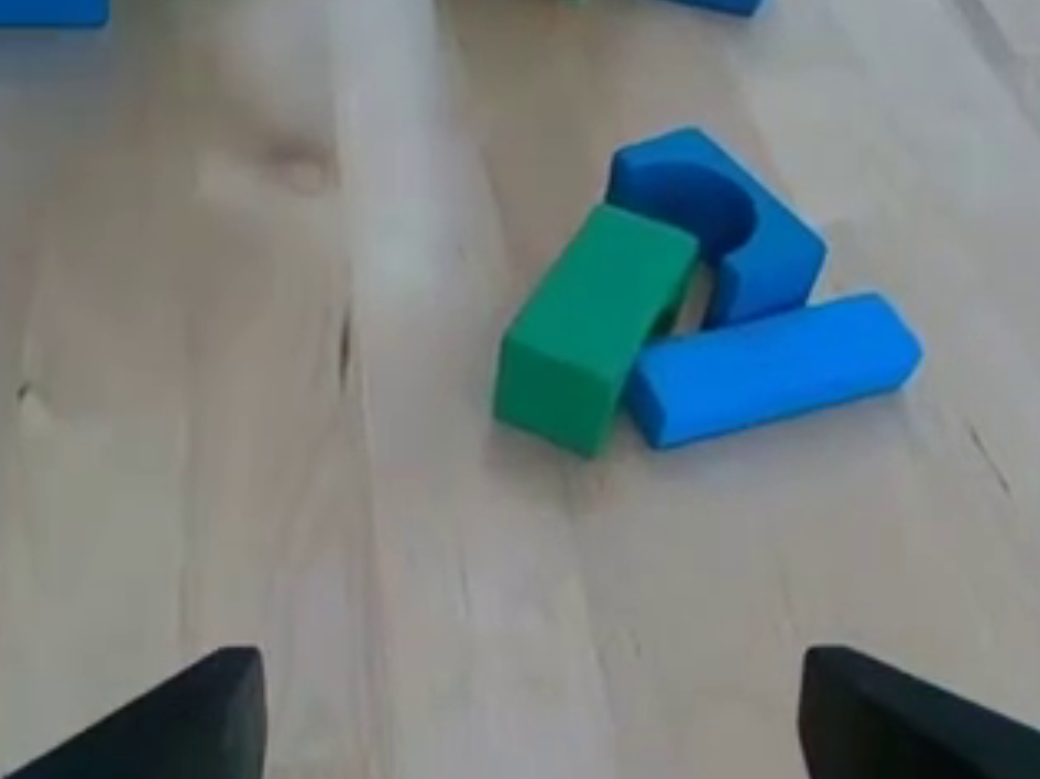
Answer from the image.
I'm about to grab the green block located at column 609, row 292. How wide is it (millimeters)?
30 millimetres

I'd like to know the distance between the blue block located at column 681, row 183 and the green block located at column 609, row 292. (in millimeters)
54 millimetres

